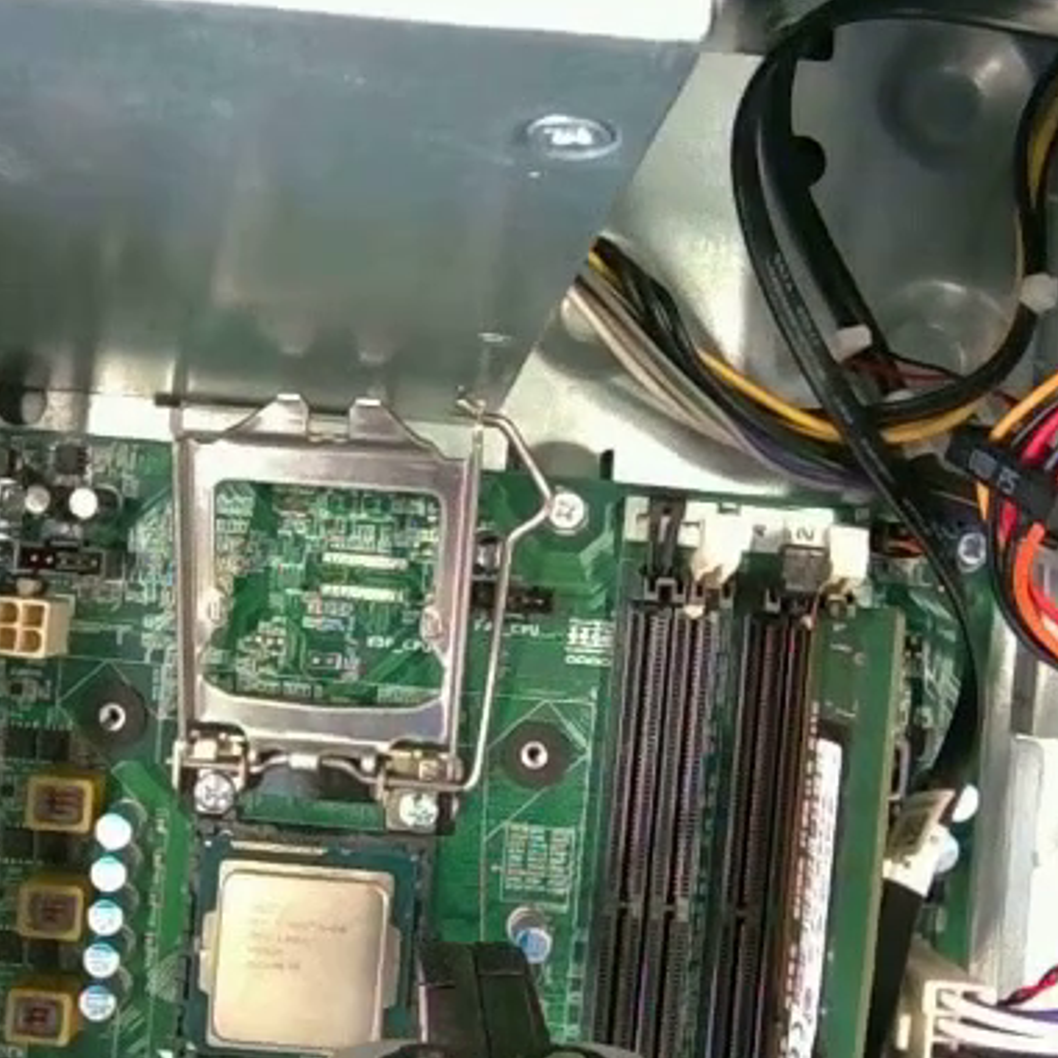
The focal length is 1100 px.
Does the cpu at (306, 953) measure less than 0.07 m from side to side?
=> yes
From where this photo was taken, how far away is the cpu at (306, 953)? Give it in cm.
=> approx. 19 cm
